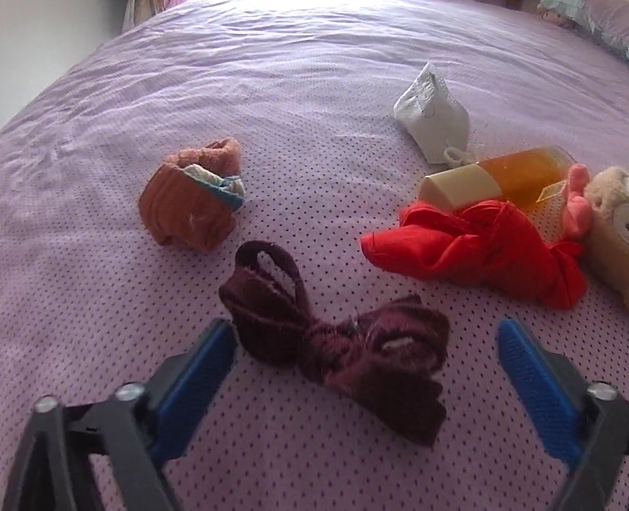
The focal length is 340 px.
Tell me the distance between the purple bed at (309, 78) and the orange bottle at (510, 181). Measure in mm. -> roughly 231 mm
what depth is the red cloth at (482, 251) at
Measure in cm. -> Roughly 13.1 cm from the viewpoint.
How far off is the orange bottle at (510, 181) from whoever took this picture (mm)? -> About 163 mm.
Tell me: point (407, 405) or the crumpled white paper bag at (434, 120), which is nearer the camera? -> The closer one is point (407, 405).
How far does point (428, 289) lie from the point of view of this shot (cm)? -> Depth: 14.9 cm.
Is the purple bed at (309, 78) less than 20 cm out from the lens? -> No.
